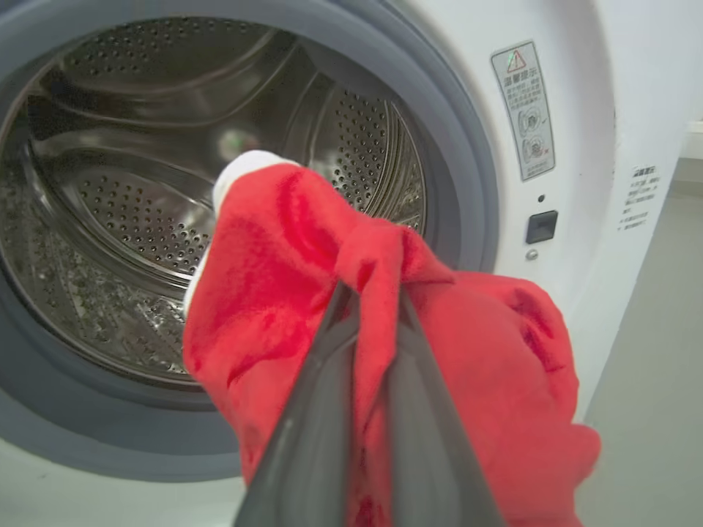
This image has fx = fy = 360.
I need the actual distance from point x=619, y=405 to point x=116, y=149, not the on-screen one. I need it in cm. Use a full sentence.
Between point x=619, y=405 and point x=116, y=149, the distance is 91.4 cm.
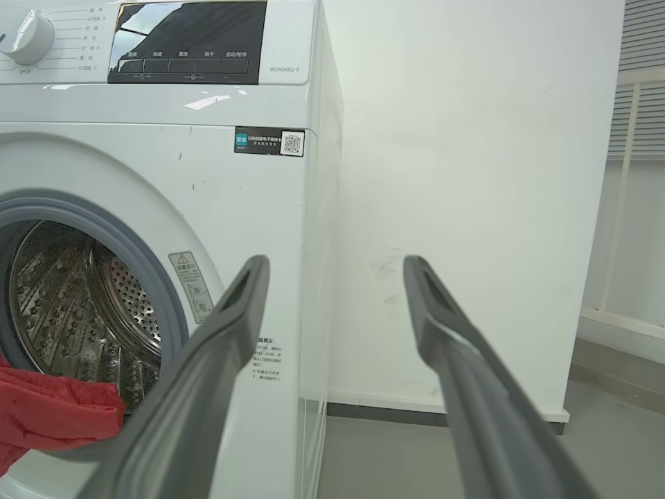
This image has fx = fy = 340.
I need the actual distance from point x=57, y=117 to point x=352, y=272, not the on-screen one. I need it in cm. Use a full sentence.
Between point x=57, y=117 and point x=352, y=272, the distance is 75.5 cm.
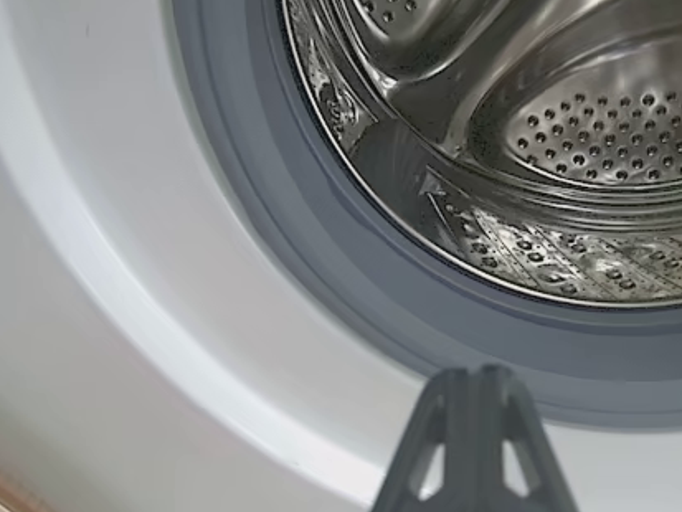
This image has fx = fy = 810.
I need the actual distance from point x=240, y=55 to point x=598, y=311, not the on-screen one. I need it in cm. Use a full sentence.
Between point x=240, y=55 and point x=598, y=311, the distance is 21.6 cm.
